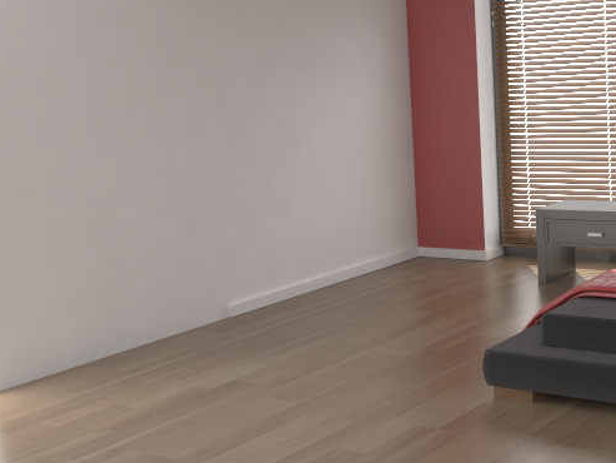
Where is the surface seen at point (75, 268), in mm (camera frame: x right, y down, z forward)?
(-1049, 164, 5022)

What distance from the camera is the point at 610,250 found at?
671cm

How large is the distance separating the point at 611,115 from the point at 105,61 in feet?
10.4

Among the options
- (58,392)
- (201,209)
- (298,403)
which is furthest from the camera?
(201,209)

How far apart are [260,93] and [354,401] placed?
2244 millimetres

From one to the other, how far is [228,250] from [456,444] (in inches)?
93.3

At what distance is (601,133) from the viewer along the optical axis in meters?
6.70

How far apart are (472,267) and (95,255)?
8.69 feet

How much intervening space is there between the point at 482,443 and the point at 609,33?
362 centimetres

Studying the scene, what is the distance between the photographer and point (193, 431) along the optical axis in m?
4.06

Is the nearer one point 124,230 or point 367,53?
point 124,230

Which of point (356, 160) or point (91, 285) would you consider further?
point (356, 160)

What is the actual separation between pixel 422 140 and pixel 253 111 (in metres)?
1.63

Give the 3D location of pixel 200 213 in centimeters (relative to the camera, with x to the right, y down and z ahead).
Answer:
(-55, -9, 566)

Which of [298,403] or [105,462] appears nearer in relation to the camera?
[105,462]

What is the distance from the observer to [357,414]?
4.13 meters

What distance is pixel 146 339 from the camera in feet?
17.7

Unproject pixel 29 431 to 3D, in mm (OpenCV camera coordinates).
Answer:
(-1036, 739, 4169)

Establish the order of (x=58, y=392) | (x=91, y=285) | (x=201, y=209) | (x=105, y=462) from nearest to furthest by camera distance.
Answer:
(x=105, y=462) < (x=58, y=392) < (x=91, y=285) < (x=201, y=209)

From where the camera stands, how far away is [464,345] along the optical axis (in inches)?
197

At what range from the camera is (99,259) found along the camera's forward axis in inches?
202

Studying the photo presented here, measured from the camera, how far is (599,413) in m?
3.97

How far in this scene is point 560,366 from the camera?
4018 mm
